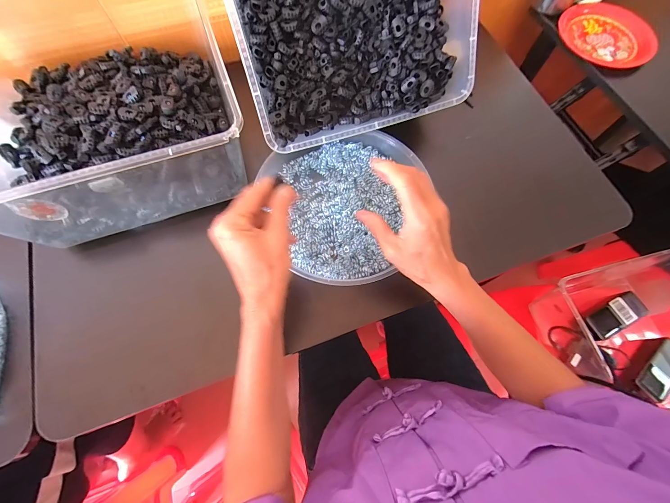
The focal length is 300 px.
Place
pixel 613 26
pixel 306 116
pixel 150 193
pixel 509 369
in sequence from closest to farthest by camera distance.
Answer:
pixel 509 369
pixel 150 193
pixel 306 116
pixel 613 26

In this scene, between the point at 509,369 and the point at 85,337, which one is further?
the point at 85,337

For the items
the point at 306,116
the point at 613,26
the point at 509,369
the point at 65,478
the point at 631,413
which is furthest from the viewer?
the point at 613,26

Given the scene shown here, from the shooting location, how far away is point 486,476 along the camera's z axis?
213mm

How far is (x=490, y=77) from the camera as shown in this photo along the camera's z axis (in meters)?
0.567

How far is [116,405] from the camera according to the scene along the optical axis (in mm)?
408

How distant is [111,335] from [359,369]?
1.290 ft

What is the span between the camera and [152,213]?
387 mm

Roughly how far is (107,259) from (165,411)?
2.469ft

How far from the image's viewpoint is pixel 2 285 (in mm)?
395

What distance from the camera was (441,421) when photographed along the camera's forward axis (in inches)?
11.53

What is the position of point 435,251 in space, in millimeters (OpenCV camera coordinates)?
(98, 0, 297)

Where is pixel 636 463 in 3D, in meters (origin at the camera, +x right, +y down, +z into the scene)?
(0.204, 0.143, 0.205)

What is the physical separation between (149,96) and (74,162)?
0.120 metres

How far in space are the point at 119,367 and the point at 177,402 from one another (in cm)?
69.7

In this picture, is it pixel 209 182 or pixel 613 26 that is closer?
pixel 209 182

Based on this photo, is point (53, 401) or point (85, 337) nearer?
point (53, 401)

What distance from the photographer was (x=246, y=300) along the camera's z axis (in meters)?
0.269

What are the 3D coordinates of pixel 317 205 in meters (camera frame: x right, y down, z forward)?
(-0.024, -0.064, 0.421)

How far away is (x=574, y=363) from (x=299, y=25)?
761mm

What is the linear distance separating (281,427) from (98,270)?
357 mm

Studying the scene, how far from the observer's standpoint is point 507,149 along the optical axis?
58.8cm

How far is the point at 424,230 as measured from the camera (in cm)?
28.2
